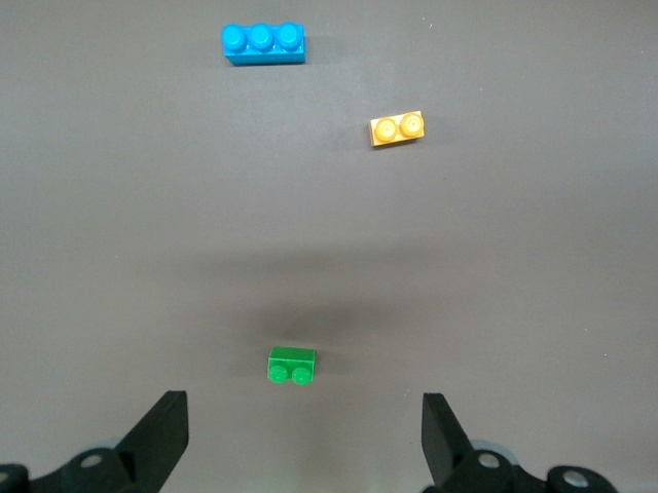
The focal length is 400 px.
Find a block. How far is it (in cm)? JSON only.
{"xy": [261, 43], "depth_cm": 45.4}
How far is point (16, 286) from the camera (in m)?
0.55
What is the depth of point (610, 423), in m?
0.62
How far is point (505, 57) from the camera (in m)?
0.50
